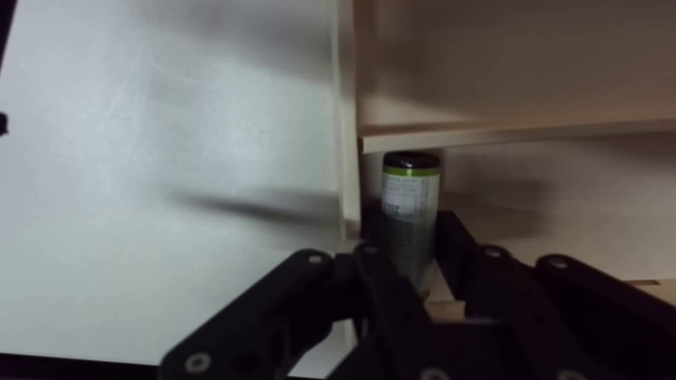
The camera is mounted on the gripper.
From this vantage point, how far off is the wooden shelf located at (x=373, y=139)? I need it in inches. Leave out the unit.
6
